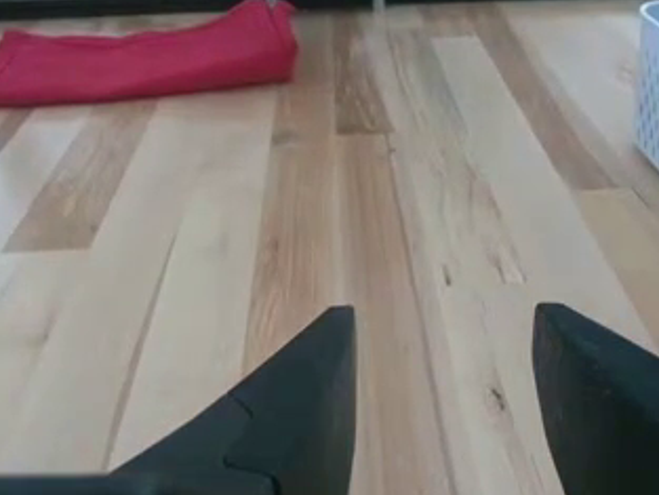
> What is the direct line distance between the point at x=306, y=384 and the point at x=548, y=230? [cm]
30.1 cm
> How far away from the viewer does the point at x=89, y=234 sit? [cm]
It's 37.5 cm away.
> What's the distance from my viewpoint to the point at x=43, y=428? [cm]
Roughly 27.0 cm from the viewpoint.
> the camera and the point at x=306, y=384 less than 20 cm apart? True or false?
true
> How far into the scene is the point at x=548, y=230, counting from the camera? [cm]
Around 35.3 cm.
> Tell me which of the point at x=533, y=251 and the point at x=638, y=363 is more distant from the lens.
My answer is the point at x=533, y=251.
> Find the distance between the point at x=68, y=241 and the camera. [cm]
It's 37.2 cm away.
